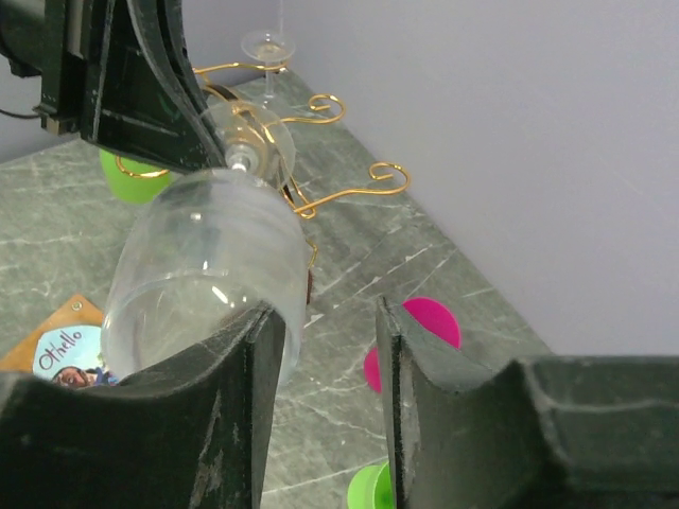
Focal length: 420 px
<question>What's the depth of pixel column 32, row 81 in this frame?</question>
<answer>25.3 in.</answer>
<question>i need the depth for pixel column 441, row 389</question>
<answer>2.4 in.</answer>
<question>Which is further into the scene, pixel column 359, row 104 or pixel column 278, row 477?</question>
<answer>Pixel column 359, row 104.</answer>
